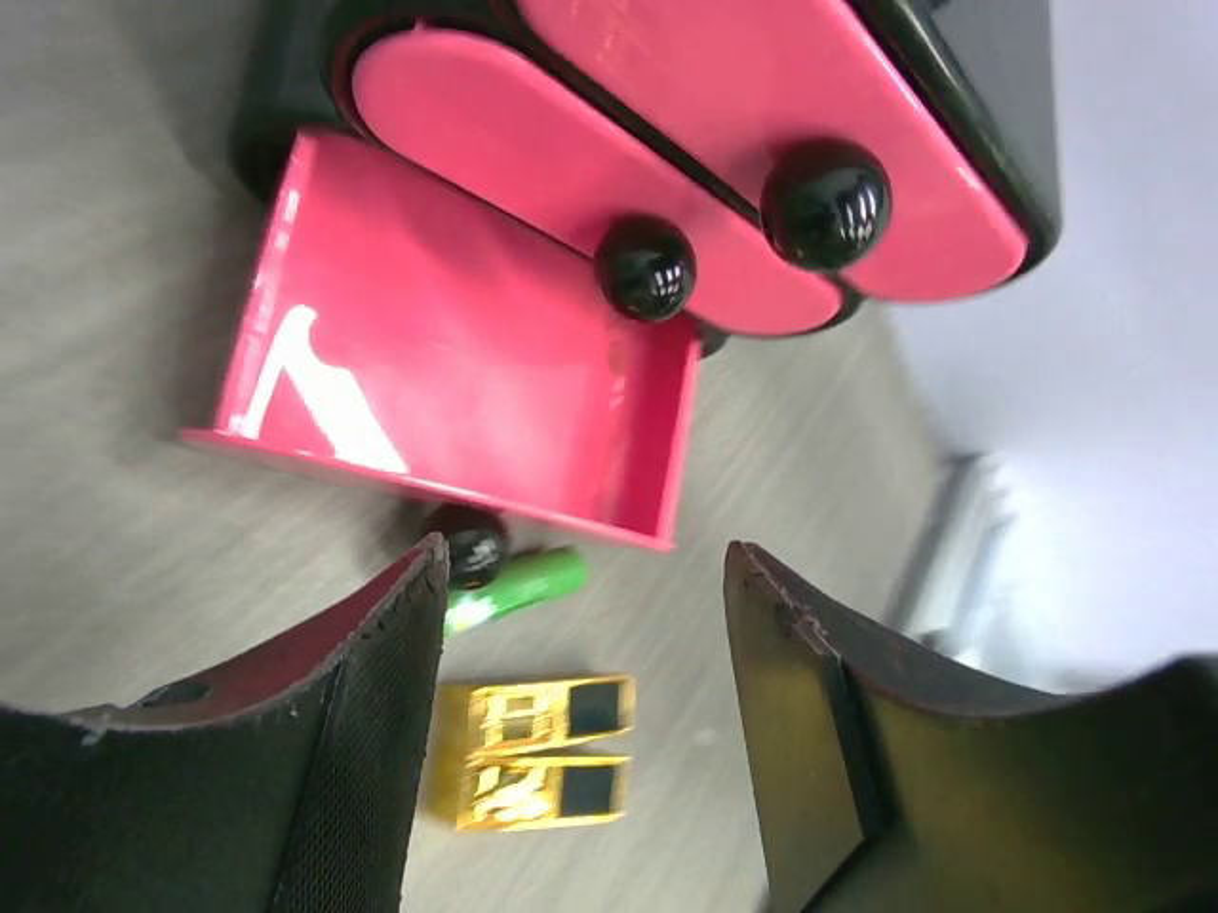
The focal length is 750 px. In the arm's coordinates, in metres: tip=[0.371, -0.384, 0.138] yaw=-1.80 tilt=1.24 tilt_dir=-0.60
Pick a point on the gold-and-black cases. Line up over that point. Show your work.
Gold-and-black cases: at (541, 754)
Going straight down, the gripper lands at: (310, 573)
Error right in the picture: about 0.085 m
Error up in the picture: about -0.062 m
Picture right, in the arm's axes = (cos(yaw), sin(yaw)) = (cos(-1.80), sin(-1.80)) = (-0.227, -0.974)
Picture up, in the arm's axes = (-sin(yaw), cos(yaw)) = (0.974, -0.227)
Move = error right * picture right + error up * picture up = 0.085 * (-0.227, -0.974) + (-0.062) * (0.974, -0.227) = (-0.080, -0.069) m
Goal = tip + move = (0.371, -0.384) + (-0.080, -0.069) = (0.291, -0.453) m
Distance to move = sqrt((-0.080)^2 + (-0.069)^2) = 0.106 m
Already lined up (within 0.02 m)? 0.106 >= 0.02, so no
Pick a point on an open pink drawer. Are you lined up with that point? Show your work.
Open pink drawer: at (493, 364)
Going straight down, the gripper lands at: (310, 573)
Error right in the picture: about 0.065 m
Error up in the picture: about 0.083 m
Picture right, in the arm's axes = (cos(yaw), sin(yaw)) = (cos(-1.80), sin(-1.80)) = (-0.227, -0.974)
Picture up, in the arm's axes = (-sin(yaw), cos(yaw)) = (0.974, -0.227)
Move = error right * picture right + error up * picture up = 0.065 * (-0.227, -0.974) + 0.083 * (0.974, -0.227) = (0.066, -0.082) m
Goal = tip + move = (0.371, -0.384) + (0.066, -0.082) = (0.437, -0.466) m
Distance to move = sqrt(0.066^2 + (-0.082)^2) = 0.105 m
Lined up (within 0.02 m)? 0.105 >= 0.02, so no
